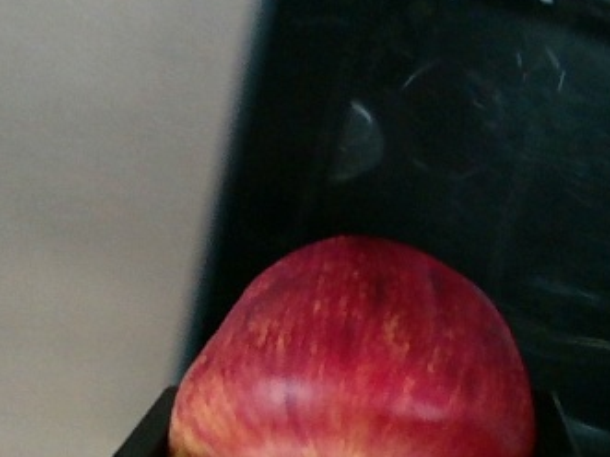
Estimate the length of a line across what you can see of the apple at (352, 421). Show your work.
Actual span ≈ 6.6 cm
Endpoints: (170, 421), (533, 421)
Span in the image = 533 − 170 = 363 px
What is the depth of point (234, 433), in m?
0.119
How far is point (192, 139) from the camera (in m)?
0.295
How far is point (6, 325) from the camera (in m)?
0.335
